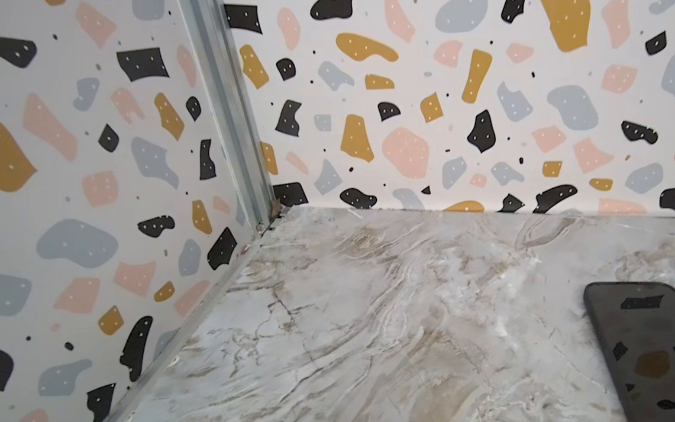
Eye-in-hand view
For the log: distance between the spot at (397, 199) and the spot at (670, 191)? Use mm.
Approx. 327 mm

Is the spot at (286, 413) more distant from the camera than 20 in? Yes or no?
No

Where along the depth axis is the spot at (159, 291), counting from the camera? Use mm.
Approx. 427 mm

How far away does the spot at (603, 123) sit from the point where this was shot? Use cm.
Approx. 41 cm

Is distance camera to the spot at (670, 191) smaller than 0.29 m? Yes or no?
No

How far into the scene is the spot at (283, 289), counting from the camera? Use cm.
Approx. 39 cm

